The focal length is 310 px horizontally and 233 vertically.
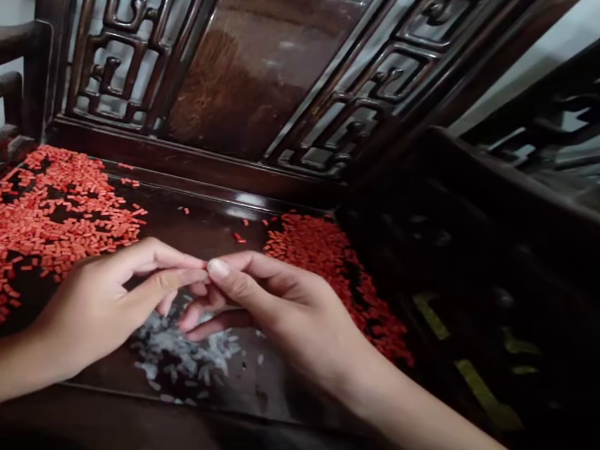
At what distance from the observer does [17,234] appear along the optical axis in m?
0.260

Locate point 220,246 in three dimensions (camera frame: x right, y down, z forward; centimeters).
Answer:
(-10.2, 4.1, 43.6)

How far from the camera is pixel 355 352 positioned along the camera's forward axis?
8.75 inches

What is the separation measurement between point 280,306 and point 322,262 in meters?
0.309

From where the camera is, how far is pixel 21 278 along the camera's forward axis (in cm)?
23.6

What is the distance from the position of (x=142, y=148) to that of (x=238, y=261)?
35.5 centimetres

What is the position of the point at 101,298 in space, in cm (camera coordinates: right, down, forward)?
(-11.5, 6.4, 16.9)

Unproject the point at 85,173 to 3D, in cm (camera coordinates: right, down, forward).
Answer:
(-30.6, -10.2, 39.2)

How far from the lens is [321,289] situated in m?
0.241

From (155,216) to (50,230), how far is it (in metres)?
0.150

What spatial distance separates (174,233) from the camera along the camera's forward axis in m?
0.409

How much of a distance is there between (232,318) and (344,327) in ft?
0.265

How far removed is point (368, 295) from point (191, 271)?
34.0 centimetres

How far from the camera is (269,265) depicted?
24.8 cm

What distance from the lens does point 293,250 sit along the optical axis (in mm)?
512

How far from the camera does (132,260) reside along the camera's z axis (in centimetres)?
18.2

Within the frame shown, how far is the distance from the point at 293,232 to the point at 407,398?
13.86 inches

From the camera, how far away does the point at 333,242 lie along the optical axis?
1.887 ft
